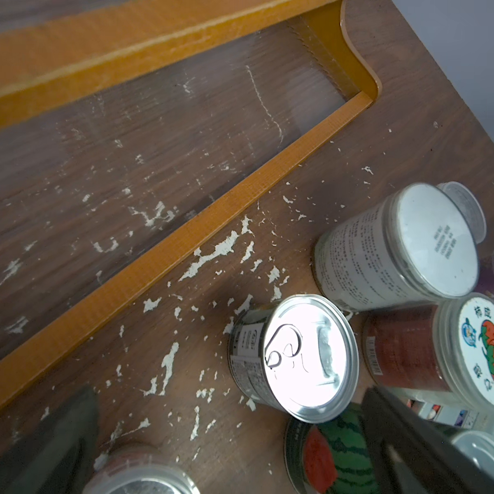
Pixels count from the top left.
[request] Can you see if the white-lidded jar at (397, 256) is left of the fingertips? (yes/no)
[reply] no
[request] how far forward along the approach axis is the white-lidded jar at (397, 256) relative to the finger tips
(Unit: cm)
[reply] 10.9
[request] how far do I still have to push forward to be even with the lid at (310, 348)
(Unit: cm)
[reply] 7.3
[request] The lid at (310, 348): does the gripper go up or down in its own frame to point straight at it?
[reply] down
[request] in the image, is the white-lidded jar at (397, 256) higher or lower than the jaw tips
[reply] higher
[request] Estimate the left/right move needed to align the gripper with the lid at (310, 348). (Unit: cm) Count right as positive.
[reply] 5.5
